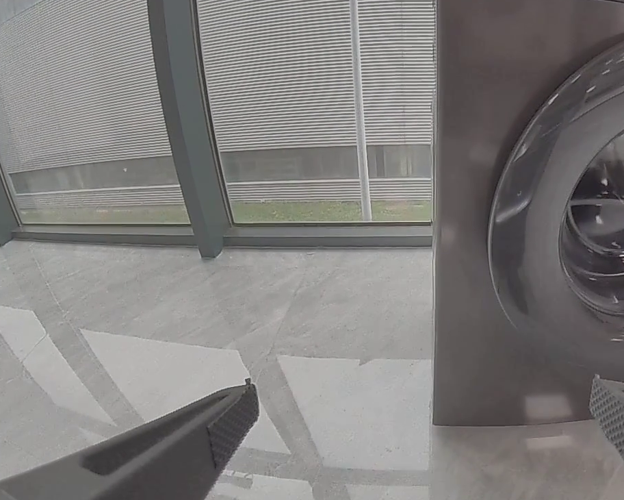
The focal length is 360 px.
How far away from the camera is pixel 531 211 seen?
0.33m

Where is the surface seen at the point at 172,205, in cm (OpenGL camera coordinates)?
(-58.4, 17.4, -147.8)

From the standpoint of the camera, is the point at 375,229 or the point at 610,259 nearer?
the point at 610,259

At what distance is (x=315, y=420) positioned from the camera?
27.83 inches

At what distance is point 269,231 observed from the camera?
1.35m

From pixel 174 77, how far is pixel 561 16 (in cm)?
108.1

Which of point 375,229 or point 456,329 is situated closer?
point 456,329

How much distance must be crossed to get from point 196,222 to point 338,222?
0.51m

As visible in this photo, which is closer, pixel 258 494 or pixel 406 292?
pixel 258 494

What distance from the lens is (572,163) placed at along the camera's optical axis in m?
0.30

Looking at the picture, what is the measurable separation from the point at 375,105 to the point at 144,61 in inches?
33.48

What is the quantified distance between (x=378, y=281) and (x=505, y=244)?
71.7cm

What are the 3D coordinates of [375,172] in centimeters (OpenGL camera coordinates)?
(20.9, 26.4, -117.2)

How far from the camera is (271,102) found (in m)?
1.14

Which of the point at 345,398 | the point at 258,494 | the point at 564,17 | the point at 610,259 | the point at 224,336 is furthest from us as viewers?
the point at 224,336

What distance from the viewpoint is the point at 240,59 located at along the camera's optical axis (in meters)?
1.09

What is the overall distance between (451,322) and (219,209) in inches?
41.60

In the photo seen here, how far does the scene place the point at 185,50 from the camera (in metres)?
1.04

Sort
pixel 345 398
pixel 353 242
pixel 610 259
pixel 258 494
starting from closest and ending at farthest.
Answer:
1. pixel 610 259
2. pixel 258 494
3. pixel 345 398
4. pixel 353 242

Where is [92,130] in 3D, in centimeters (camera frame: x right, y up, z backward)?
(-94.3, 46.1, -138.7)

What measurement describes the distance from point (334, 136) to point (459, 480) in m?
1.01

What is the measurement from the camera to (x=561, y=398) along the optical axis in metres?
0.50

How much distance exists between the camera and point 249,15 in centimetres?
100.1
